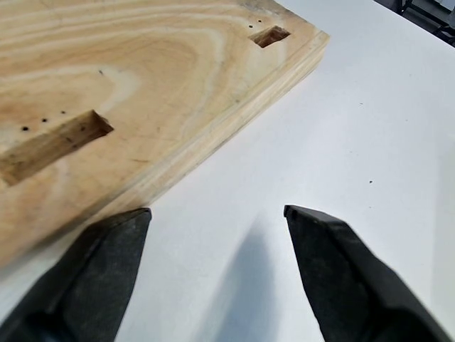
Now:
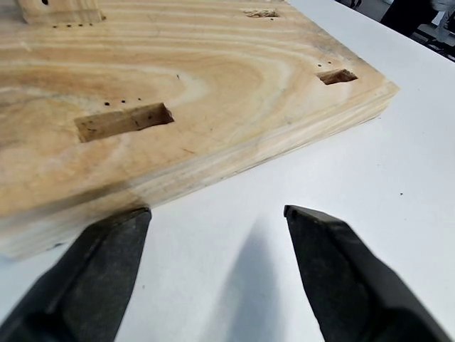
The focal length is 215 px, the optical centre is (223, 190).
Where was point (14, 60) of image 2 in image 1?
out of view
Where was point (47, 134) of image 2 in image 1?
out of view
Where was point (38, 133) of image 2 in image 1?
out of view
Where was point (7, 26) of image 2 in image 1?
out of view
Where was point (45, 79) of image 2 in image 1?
out of view
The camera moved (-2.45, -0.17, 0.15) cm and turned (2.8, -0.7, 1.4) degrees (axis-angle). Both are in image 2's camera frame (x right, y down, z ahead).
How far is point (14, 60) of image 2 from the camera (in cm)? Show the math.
Same point in image 1: out of view, so can't triangulate
Depth ≈ 10.0 cm
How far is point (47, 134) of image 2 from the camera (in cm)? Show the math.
Same point in image 1: out of view, so can't triangulate
Depth ≈ 8.2 cm
